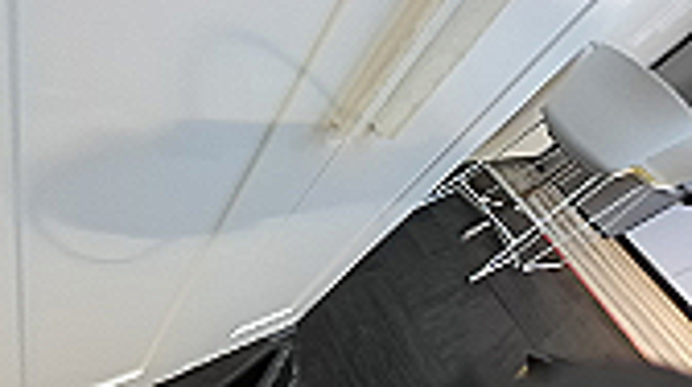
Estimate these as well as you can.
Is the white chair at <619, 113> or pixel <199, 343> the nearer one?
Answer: pixel <199, 343>
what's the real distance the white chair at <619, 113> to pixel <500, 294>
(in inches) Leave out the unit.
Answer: 40.7
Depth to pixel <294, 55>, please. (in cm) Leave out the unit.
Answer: 31.2
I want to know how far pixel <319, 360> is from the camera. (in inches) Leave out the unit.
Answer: 47.9
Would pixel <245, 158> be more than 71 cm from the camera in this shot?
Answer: no
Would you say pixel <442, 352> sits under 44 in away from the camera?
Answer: no
